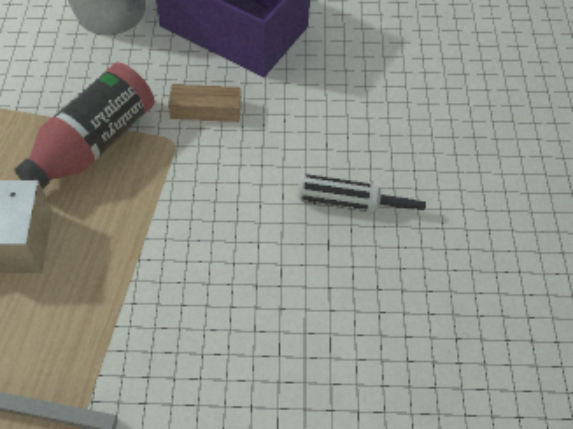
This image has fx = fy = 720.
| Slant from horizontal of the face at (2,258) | 90° |
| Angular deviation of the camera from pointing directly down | 30° |
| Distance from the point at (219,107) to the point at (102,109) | 0.11 m |
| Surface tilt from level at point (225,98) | 2° |
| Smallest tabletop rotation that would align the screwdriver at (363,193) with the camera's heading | 84° |
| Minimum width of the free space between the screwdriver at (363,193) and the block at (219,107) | 0.09 m |
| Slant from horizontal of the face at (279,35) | 90° |
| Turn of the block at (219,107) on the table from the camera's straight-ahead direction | 89° |
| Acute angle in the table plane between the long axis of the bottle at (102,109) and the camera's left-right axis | 54° |
